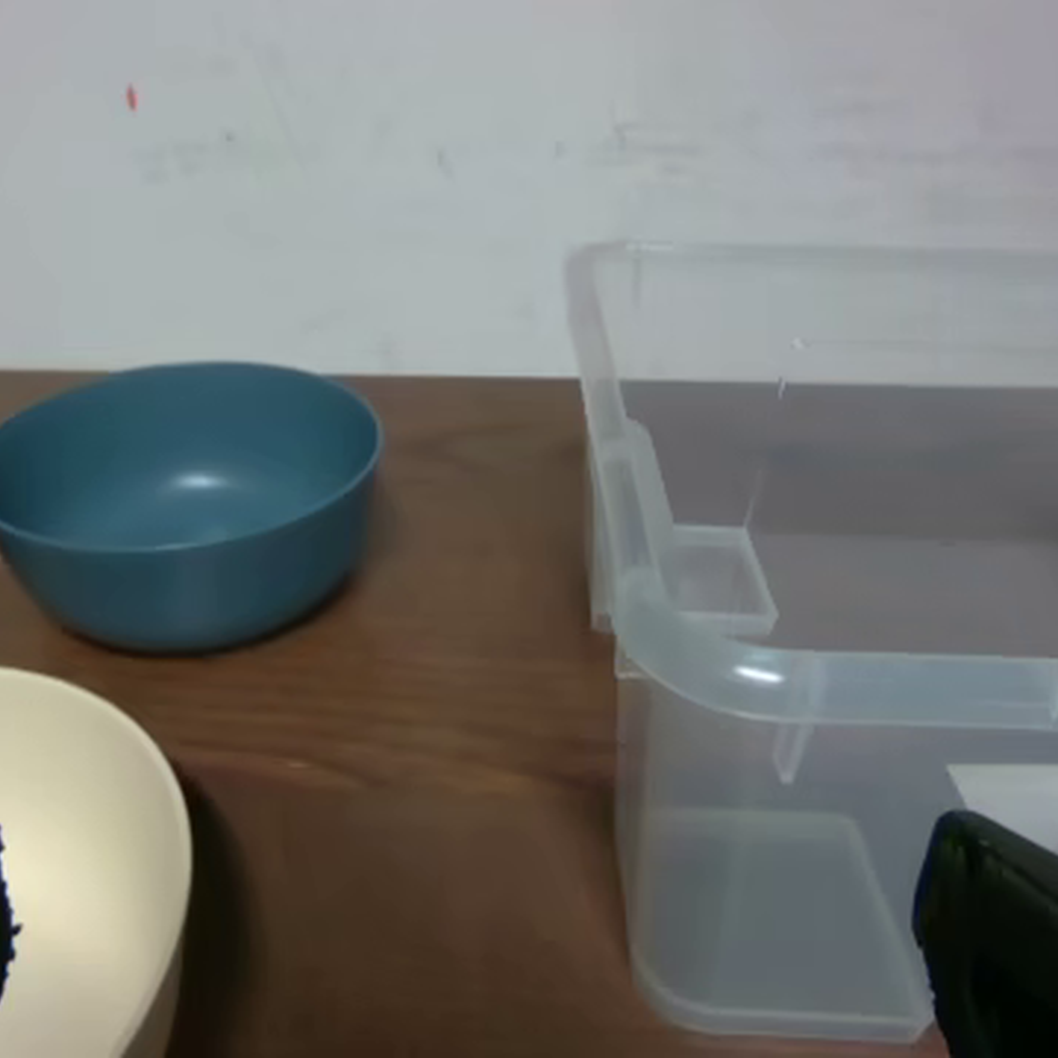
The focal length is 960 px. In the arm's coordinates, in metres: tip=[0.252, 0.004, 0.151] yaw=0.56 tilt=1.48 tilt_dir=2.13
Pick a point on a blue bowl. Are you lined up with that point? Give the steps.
Blue bowl: at (166, 486)
Spot straight below the gripper: below the image
Gap right in the image ≈ -0.132 m
Gap up in the image ≈ 0.346 m
Image right, in the arm's axes = (cos(yaw), sin(yaw)) = (cos(0.56), sin(0.56)) = (0.847, 0.531)
Image up, in the arm's axes = (-sin(yaw), cos(yaw)) = (-0.531, 0.847)
Move = gap right × image right + gap up × image up = -0.132 × (0.847, 0.531) + 0.346 × (-0.531, 0.847) = (-0.296, 0.223) m
Goal = tip + move = (0.252, 0.004) + (-0.296, 0.223) = (-0.044, 0.227) m
Distance to move = √((-0.296)² + 0.223²) = 0.371 m
Lined up (within 0.02 m)? 0.371 ≥ 0.02, so no
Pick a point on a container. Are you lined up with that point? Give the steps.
Container: at (886, 415)
Spot straight below the gripper: below the image
Gap right in the image ≈ 0.191 m
Gap up in the image ≈ 0.311 m
Image right, in the arm's axes = (cos(yaw), sin(yaw)) = (cos(0.56), sin(0.56)) = (0.847, 0.531)
Image up, in the arm's axes = (-sin(yaw), cos(yaw)) = (-0.531, 0.847)
Move = gap right × image right + gap up × image up = 0.191 × (0.847, 0.531) + 0.311 × (-0.531, 0.847) = (-0.003, 0.365) m
Goal = tip + move = (0.252, 0.004) + (-0.003, 0.365) = (0.249, 0.369) m
Distance to move = √((-0.003)² + 0.365²) = 0.365 m
Lined up (within 0.02 m)? 0.365 ≥ 0.02, so no
